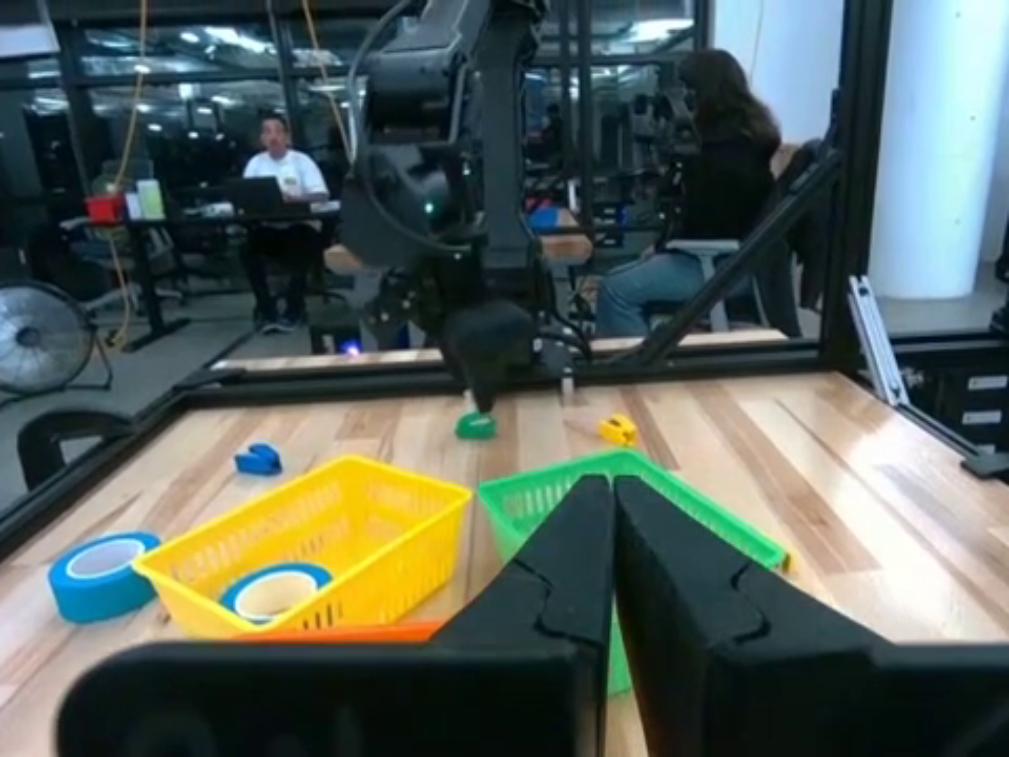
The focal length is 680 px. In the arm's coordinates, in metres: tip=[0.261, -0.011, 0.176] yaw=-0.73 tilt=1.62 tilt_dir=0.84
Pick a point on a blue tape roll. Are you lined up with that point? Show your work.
Blue tape roll: at (99, 589)
Spot straight below the gripper: below the picture
Error right in the picture ≈ -0.283 m
Error up in the picture ≈ 0.240 m
Picture right, in the arm's axes = (cos(yaw), sin(yaw)) = (cos(-0.73), sin(-0.73)) = (0.745, -0.667)
Picture up, in the arm's axes = (-sin(yaw), cos(yaw)) = (0.667, 0.745)
Move = error right × picture right + error up × picture up = -0.283 × (0.745, -0.667) + 0.240 × (0.667, 0.745) = (-0.051, 0.368) m
New position = tip + move = (0.261, -0.011) + (-0.051, 0.368) = (0.210, 0.357) m
Length of the move = √((-0.051)² + 0.368²) = 0.372 m
Lined up (within 0.02 m)? 0.372 ≥ 0.02, so no
